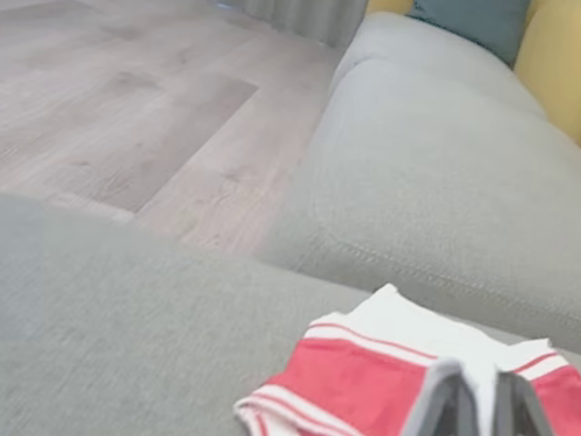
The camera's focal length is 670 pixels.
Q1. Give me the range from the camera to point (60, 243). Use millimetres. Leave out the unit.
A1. 437

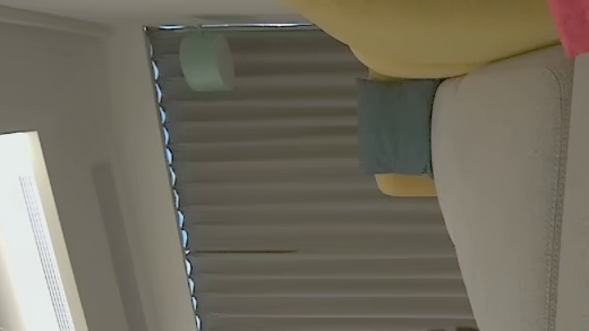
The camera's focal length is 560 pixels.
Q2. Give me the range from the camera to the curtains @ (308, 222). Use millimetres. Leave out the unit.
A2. 4015

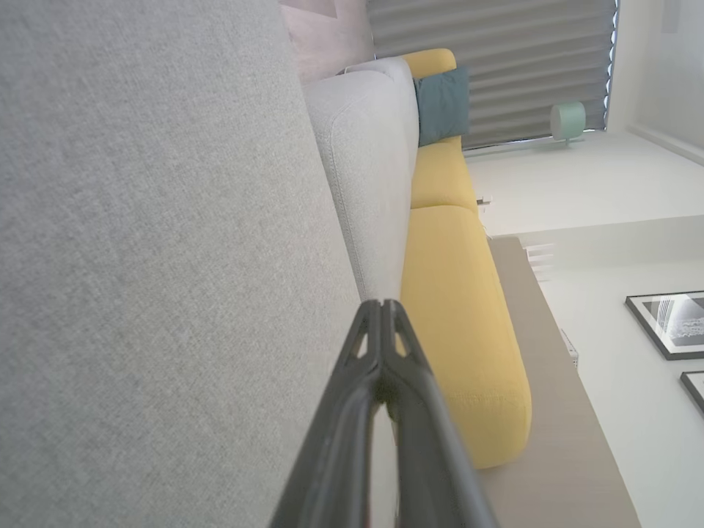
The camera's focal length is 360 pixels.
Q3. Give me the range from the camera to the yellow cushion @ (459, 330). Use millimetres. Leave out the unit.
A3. 941

